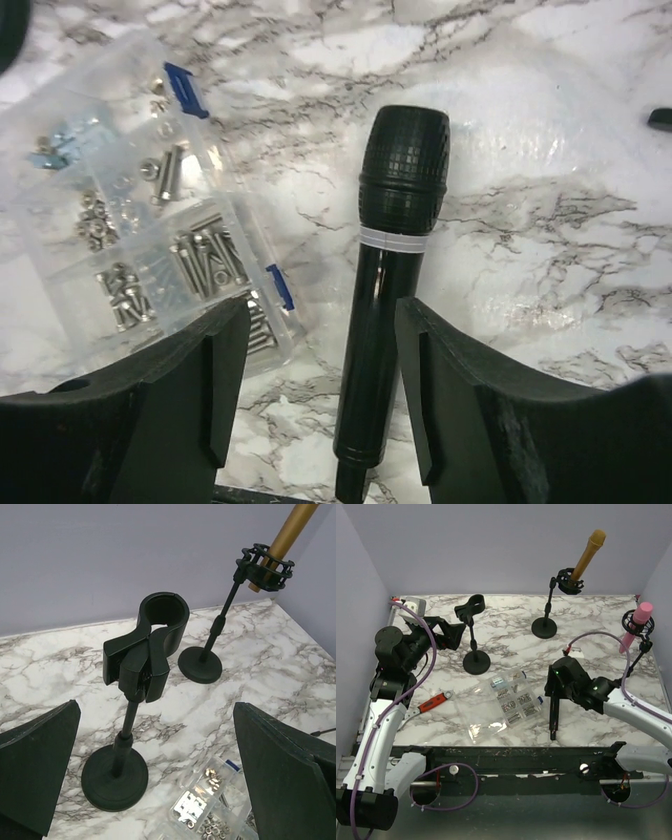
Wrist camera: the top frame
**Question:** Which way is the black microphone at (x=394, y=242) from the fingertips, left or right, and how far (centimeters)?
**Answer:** 3.4 centimeters to the right

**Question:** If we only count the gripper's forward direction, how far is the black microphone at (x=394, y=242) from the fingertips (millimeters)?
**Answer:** around 56 millimeters

